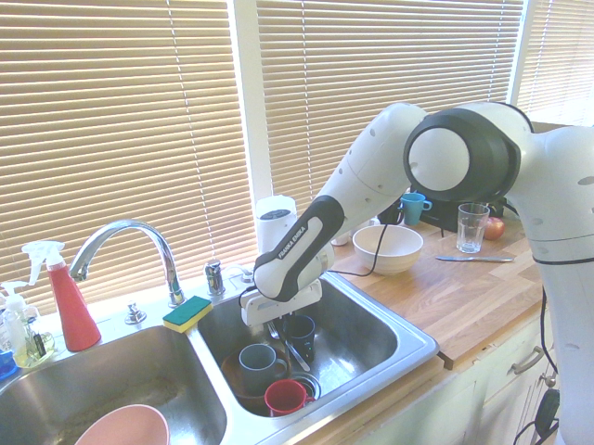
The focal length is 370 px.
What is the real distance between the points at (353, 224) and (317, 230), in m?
0.06
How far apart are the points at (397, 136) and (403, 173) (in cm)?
5.6
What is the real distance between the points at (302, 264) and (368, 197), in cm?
16.2
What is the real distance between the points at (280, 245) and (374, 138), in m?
0.24
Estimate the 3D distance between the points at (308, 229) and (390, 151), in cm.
17.8
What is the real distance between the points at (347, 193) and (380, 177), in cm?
5.9
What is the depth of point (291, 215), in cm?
77.4
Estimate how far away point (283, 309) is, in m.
0.86
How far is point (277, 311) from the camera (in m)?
0.85
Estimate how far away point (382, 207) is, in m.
0.58
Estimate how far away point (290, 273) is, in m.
0.64
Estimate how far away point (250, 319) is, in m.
0.82
